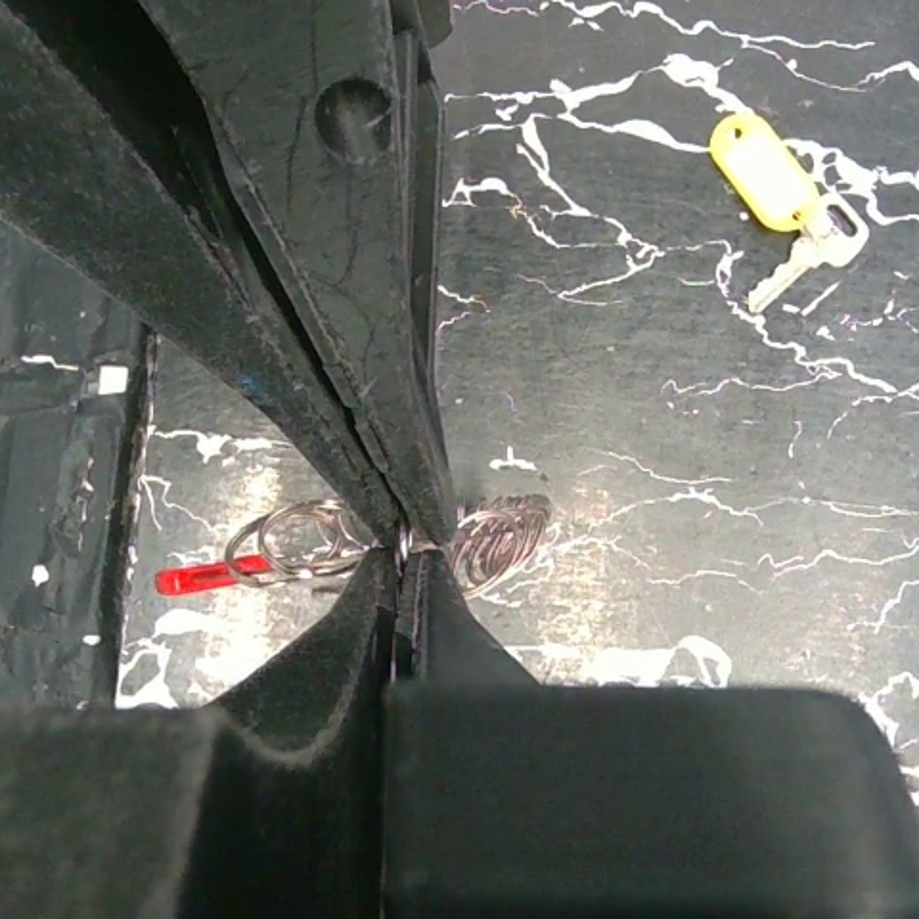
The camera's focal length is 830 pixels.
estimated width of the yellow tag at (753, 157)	2.3 centimetres
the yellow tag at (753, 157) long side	4.8 centimetres
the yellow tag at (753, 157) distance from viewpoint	29.8 centimetres
